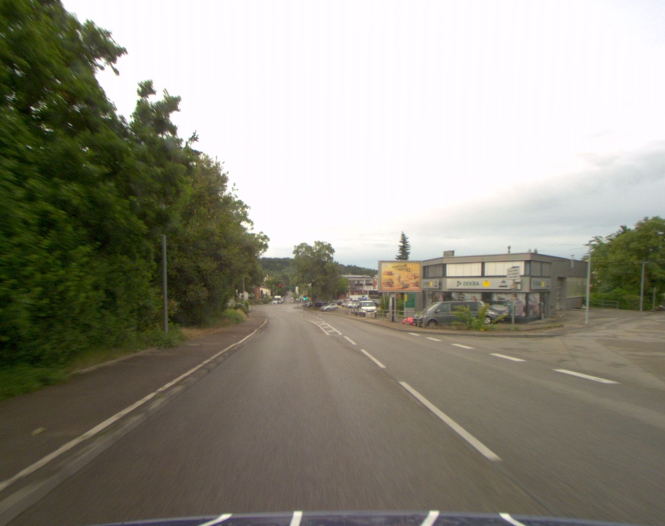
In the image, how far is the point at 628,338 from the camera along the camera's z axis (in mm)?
18386

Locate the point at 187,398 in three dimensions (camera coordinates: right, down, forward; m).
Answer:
(-2.68, 2.49, 6.97)

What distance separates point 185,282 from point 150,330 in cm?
700

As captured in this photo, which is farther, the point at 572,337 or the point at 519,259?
the point at 519,259

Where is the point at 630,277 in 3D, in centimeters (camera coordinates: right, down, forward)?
(3821, 223, 5591)

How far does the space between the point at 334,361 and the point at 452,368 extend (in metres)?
3.03

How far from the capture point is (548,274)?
4094 cm

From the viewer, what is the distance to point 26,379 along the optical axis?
261 inches

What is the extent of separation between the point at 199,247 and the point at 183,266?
4.72 ft

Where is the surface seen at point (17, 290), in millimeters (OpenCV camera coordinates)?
(-5417, 460, 6464)

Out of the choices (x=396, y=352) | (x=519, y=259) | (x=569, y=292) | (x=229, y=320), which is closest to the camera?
(x=396, y=352)

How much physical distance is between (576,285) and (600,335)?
33.1 meters

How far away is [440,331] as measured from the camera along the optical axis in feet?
64.9

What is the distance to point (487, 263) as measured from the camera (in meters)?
39.8

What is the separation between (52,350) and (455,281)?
38.3 metres

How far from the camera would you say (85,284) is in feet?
26.6

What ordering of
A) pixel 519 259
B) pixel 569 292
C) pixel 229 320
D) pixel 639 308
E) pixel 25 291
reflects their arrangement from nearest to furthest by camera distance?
pixel 25 291, pixel 229 320, pixel 519 259, pixel 569 292, pixel 639 308

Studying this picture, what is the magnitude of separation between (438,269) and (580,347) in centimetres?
3040

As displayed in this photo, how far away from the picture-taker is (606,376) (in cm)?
852

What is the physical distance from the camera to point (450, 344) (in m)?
15.1

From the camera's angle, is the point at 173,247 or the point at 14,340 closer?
the point at 14,340

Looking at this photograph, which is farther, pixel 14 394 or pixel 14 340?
pixel 14 340

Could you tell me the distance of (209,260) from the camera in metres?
21.4
